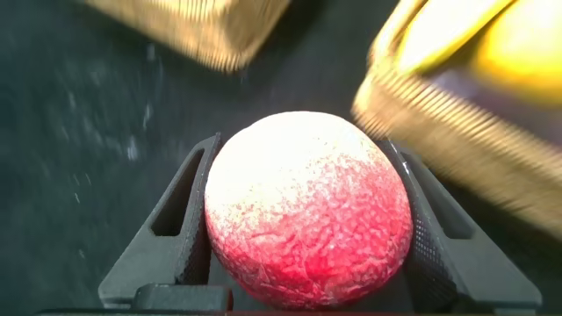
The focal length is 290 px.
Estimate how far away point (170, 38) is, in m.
0.239
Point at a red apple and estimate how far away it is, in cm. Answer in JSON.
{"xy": [307, 204], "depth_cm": 8.0}
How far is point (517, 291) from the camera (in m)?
0.069
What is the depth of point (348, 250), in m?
0.077
